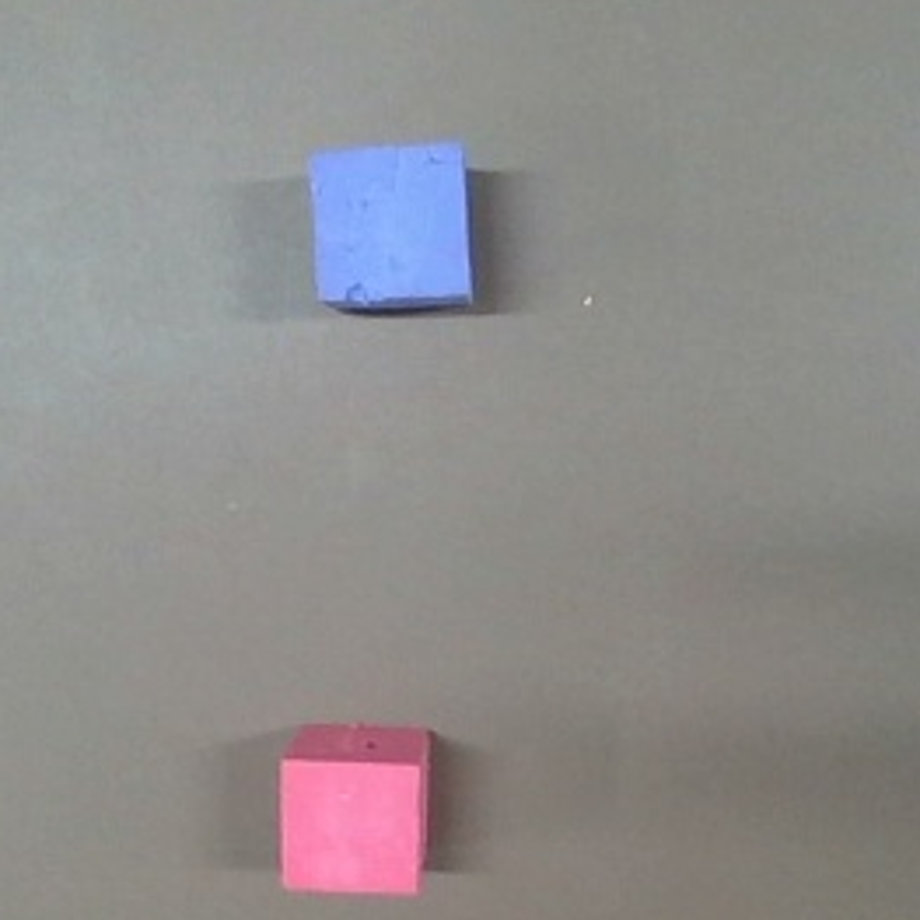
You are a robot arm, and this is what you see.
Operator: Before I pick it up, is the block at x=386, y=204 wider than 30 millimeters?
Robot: yes
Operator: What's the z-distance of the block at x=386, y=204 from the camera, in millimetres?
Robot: approximately 534 millimeters
